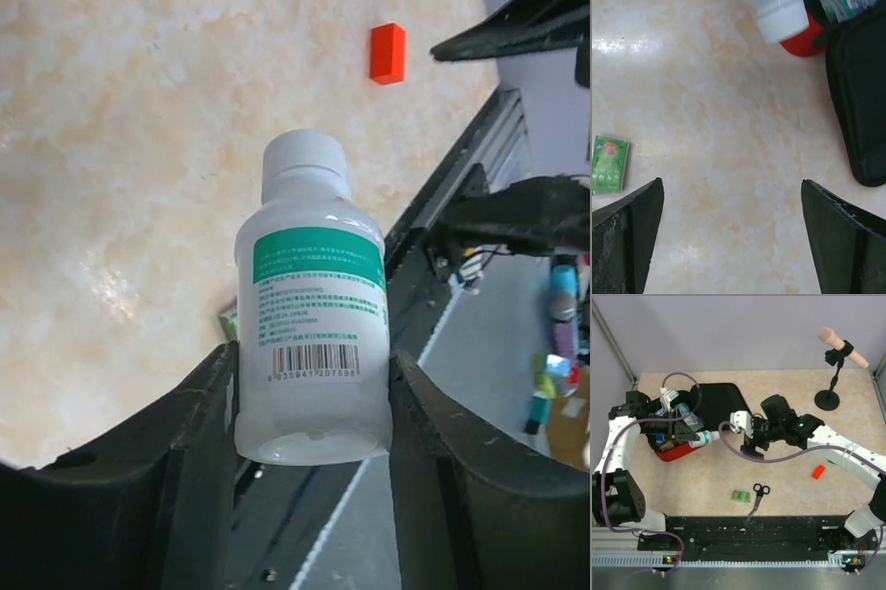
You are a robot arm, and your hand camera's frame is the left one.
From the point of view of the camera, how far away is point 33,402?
29.9 centimetres

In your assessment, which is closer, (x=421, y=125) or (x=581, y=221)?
(x=581, y=221)

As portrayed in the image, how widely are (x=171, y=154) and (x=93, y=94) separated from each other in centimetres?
6.2

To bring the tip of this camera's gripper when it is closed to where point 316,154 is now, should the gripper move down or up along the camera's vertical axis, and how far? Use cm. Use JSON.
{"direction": "up", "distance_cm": 6.4}

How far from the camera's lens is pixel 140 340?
349 millimetres

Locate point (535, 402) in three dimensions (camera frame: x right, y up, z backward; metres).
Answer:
(0.450, -0.201, -0.976)

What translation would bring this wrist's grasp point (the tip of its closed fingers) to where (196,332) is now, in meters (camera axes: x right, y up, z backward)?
(-0.075, -0.007, -0.234)

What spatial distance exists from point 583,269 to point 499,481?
1192 millimetres

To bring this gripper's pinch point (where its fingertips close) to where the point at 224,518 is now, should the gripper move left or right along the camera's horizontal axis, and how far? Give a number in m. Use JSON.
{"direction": "left", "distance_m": 0.021}

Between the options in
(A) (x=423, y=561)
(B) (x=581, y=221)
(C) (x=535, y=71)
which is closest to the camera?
(A) (x=423, y=561)

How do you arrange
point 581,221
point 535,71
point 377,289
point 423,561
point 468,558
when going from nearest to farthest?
point 468,558 < point 423,561 < point 377,289 < point 581,221 < point 535,71

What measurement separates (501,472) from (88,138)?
0.309m

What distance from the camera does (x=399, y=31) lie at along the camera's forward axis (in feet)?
1.709

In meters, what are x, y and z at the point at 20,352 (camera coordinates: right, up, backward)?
(-0.149, -0.031, -0.292)

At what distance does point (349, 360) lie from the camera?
12.8 cm

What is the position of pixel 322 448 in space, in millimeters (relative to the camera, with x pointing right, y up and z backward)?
(7, -38, -132)

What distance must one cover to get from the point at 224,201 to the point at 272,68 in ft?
0.397

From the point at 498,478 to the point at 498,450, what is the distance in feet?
0.053

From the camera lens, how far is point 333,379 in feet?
0.410

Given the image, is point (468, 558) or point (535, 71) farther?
point (535, 71)

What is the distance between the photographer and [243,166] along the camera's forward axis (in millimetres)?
409

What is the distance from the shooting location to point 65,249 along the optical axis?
12.11 inches

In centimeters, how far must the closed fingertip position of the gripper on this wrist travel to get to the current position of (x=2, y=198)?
21.7

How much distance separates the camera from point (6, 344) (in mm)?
287

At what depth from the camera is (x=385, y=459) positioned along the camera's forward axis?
1.901 ft

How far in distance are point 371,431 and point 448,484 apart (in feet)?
0.155
